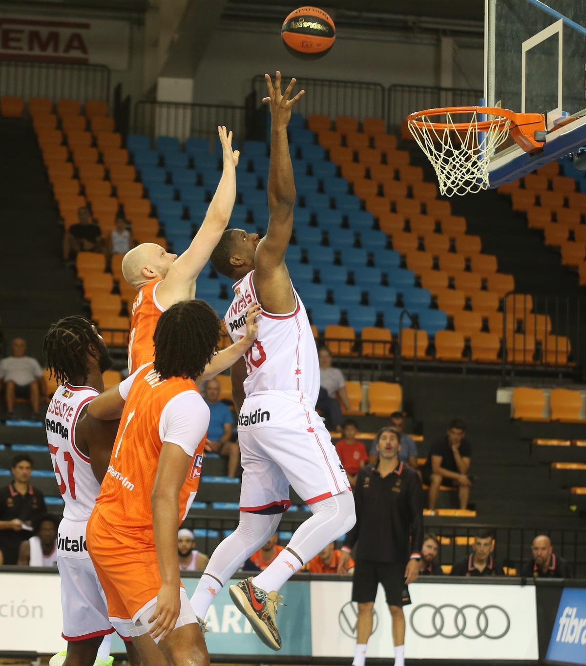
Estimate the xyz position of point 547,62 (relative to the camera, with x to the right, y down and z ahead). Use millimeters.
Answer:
(1841, -1953, 7457)

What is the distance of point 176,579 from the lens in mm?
3877

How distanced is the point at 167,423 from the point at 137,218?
1411 centimetres

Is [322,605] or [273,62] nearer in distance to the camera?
[322,605]

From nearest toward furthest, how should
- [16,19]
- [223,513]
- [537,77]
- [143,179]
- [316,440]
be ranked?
[316,440] < [537,77] < [223,513] < [143,179] < [16,19]

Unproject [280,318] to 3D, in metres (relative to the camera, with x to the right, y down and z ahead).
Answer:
(-0.07, -0.08, 5.40)

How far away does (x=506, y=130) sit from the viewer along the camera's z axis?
7.15 meters

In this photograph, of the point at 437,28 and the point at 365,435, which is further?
the point at 437,28

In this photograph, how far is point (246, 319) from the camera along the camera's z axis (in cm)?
532

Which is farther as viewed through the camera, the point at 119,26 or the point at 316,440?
the point at 119,26

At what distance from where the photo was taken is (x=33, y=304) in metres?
16.2

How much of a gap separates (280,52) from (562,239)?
8.10 metres

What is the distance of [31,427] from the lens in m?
13.3

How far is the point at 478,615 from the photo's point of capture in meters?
9.79

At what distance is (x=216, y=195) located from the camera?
5227 mm

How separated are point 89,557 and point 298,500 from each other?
327 inches

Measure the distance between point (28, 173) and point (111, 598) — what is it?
54.5 feet

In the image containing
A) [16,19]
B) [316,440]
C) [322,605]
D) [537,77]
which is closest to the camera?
[316,440]

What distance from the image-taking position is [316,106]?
24141 mm

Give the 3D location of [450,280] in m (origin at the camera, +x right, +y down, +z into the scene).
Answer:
(2.83, -0.94, 18.50)

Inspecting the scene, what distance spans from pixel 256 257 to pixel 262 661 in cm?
544

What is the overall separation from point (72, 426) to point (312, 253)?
13.2 meters

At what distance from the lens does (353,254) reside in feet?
59.5
